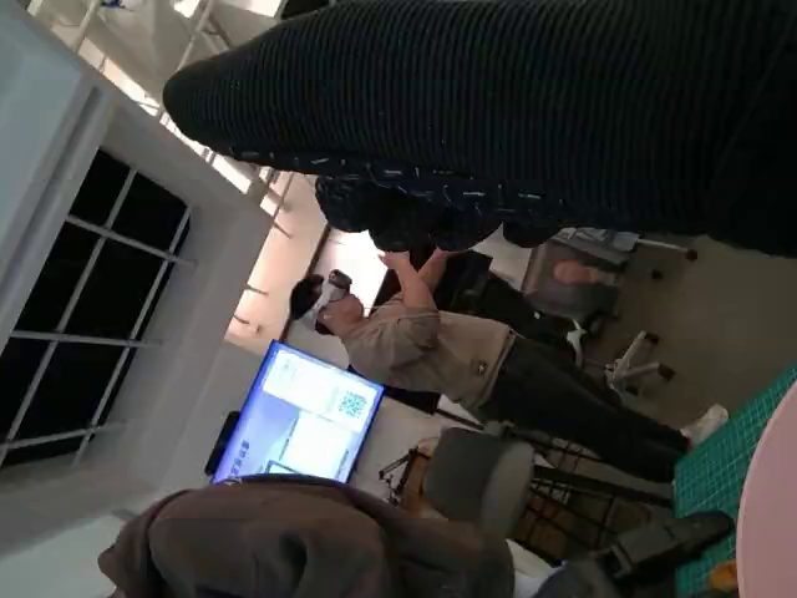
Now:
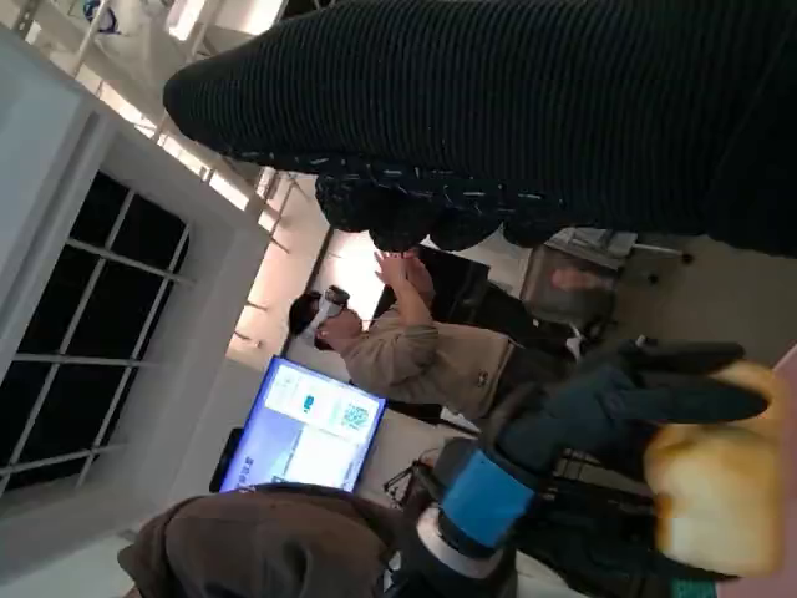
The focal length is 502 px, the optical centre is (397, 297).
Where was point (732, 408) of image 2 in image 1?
moved
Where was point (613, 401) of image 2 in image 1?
moved
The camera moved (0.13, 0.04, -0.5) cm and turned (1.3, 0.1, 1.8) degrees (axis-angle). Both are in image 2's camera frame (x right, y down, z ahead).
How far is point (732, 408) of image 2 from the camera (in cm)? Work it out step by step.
Same point in image 1: it moved, so can't triangulate
Depth ≈ 20.6 cm
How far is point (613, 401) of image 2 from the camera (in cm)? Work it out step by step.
Same point in image 1: it moved, so can't triangulate
Depth ≈ 23.2 cm
